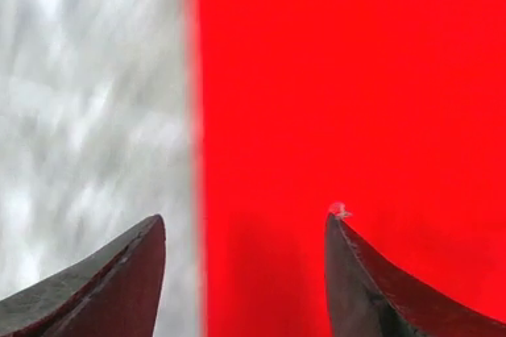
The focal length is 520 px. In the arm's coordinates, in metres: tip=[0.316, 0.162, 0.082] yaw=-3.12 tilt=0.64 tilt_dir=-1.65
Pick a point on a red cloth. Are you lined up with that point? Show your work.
Red cloth: pixel (432, 36)
Spot straight below the gripper: (237, 170)
Gap right in the image ≈ 0.078 m
Gap up in the image ≈ 0.055 m
Image right, in the arm's axes = (cos(yaw), sin(yaw)) = (cos(-3.12), sin(-3.12)) = (-1.000, -0.022)
Image up, in the arm's axes = (-sin(yaw), cos(yaw)) = (0.022, -1.000)
Move = gap right × image right + gap up × image up = 0.078 × (-1.000, -0.022) + 0.055 × (0.022, -1.000) = (-0.077, -0.057) m
Target = tip + move = (0.316, 0.162) + (-0.077, -0.057) = (0.239, 0.105) m
Length of the move = √((-0.077)² + (-0.057)²) = 0.096 m
Lined up (within 0.02 m)? 0.096 ≥ 0.02, so no
